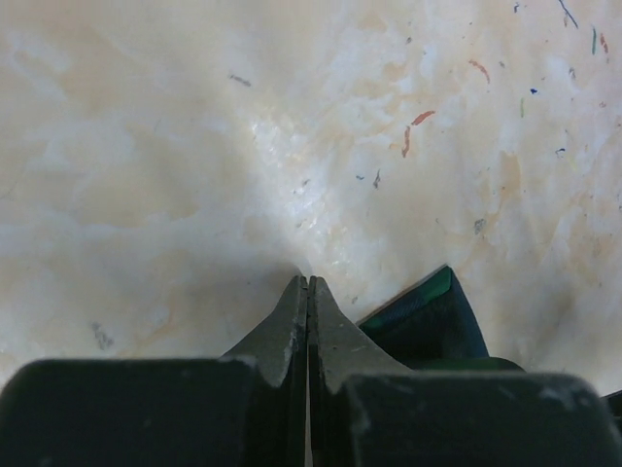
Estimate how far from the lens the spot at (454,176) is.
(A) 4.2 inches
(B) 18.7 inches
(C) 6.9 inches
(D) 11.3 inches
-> (C)
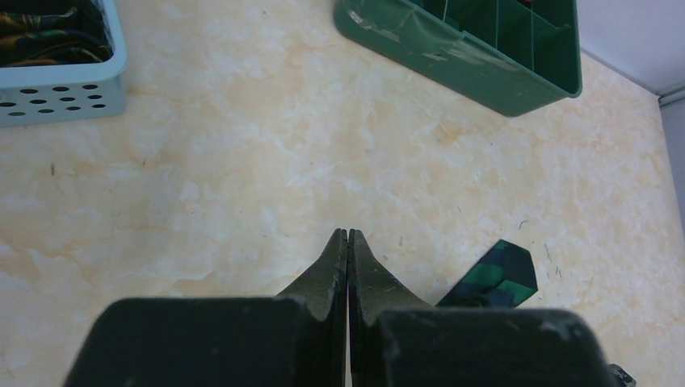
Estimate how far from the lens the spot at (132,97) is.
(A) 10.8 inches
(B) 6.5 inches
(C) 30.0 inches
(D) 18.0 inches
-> (A)
